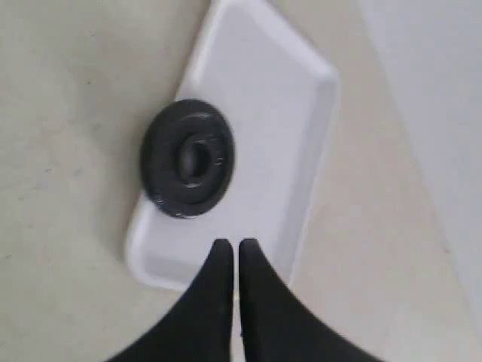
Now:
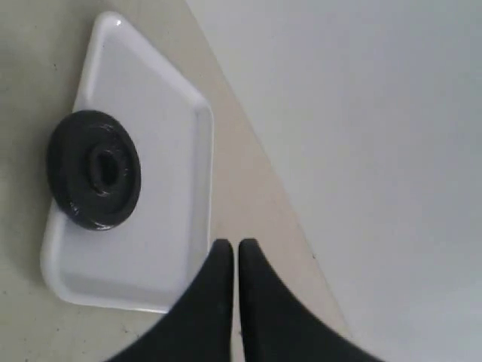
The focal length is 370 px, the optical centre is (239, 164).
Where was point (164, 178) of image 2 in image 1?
[268, 163]
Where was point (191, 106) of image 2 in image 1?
[316, 81]
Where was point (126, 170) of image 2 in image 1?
[221, 161]
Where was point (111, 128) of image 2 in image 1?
[209, 117]
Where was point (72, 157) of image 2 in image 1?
[161, 151]
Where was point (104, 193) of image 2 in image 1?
[191, 184]
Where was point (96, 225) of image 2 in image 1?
[178, 216]
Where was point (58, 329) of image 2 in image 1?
[136, 304]
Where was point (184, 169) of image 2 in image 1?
[294, 153]
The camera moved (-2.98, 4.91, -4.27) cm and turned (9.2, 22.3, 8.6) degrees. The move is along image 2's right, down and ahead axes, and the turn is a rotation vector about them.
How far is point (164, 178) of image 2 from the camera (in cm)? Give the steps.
Same point in image 1: (268, 163)
Lens distortion: small
With the camera's turn undone = (268, 163) rotated by (-9.2, -22.3, -8.6) degrees = (124, 232)
Shift in y = 232 - 178 = 54 px
Pixels from centre = 232 - 164 = 68 px
Depth = (focal length * move down - pixels from centre * move ahead) / shift = (370 * 4.91 - 68 * (-4.27)) / 54 = (1816.7 - (-290.36)) / 54 = 2107.06 / 54 = 39.0 cm
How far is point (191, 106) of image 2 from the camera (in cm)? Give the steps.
Same point in image 1: (316, 81)
Lens distortion: small
With the camera's turn undone = (316, 81) rotated by (-9.2, -22.3, -8.6) degrees = (162, 143)
Shift in y = 143 - 106 = 37 px
Pixels from centre = 143 - 164 = -21 px
Depth = (focal length * move down - pixels from centre * move ahead) / shift = (370 * 4.91 - (-21) * (-4.27)) / 37 = (1816.7 - 89.67) / 37 = 1727.03 / 37 = 46.7 cm
